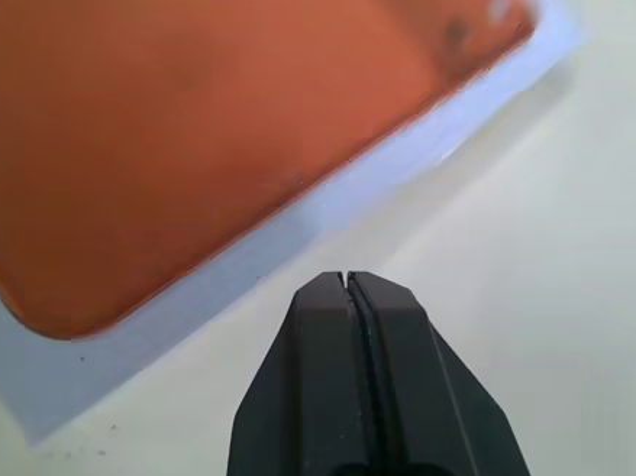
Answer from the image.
The image puts the spot at pixel (374,439) at a depth of 0.064 m.
From the lens, the spot at pixel (300,401) is about 0.064 m away.
Measured from the camera, the spot at pixel (326,402) is 0.064 m away.
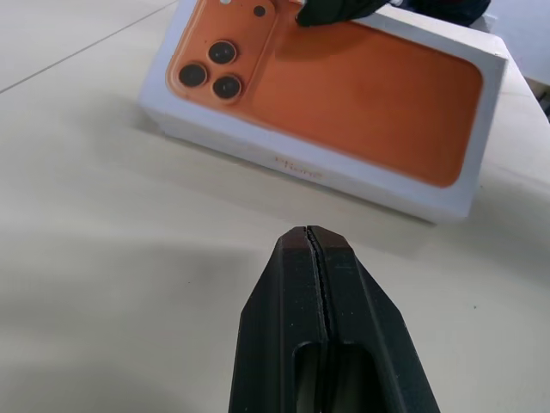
The image puts the spot at pixel (284,95) at a depth of 0.174 m.
From the lens, the spot at pixel (283,163) is about 0.182 m away.
Measured from the camera, the spot at pixel (243,104) is 0.173 m away.
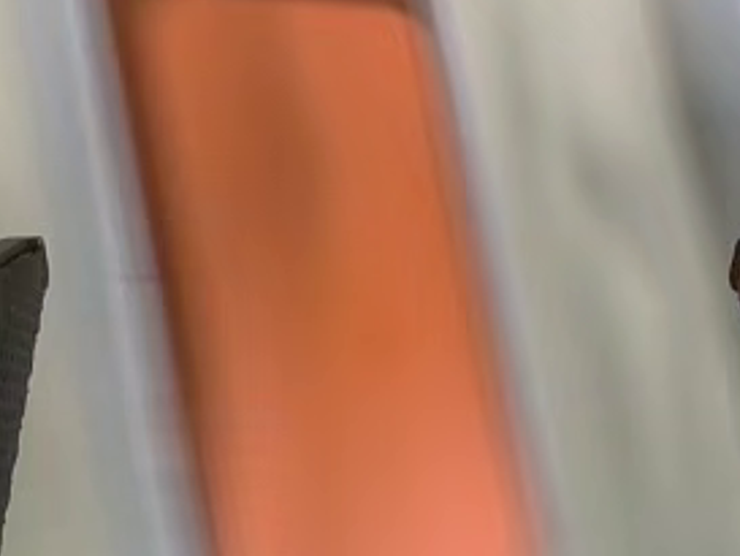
The image puts the spot at pixel (69,33) at a depth of 0.168 m.
From the lens, the spot at pixel (559,180) is about 0.301 m away.
Measured from the camera, the spot at pixel (581,145) is 0.315 m away.
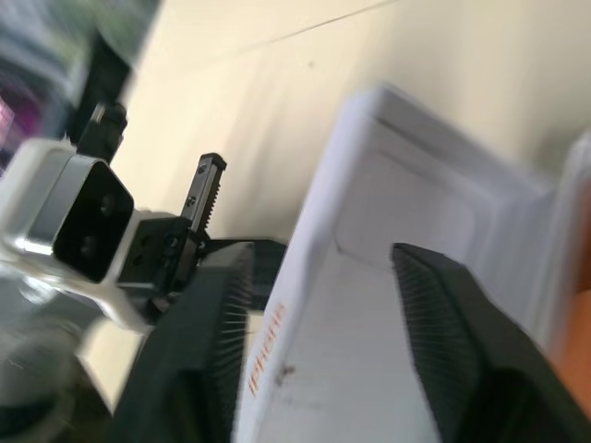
The image puts the spot at pixel (42,357) at a depth of 0.247 m.
From the lens, the spot at pixel (463,65) is about 0.203 m away.
Measured from the camera, the spot at pixel (242,180) is 0.331 m away.
